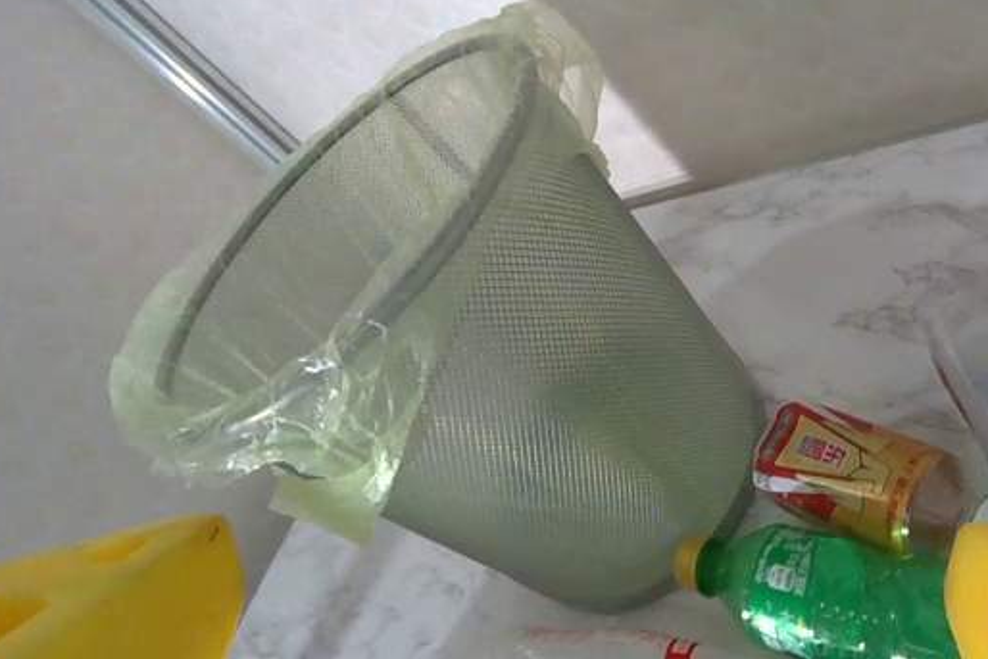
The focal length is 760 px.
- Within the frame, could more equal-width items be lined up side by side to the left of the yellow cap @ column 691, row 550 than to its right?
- Yes.
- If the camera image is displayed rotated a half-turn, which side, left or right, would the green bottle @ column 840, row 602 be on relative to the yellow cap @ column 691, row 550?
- Left.
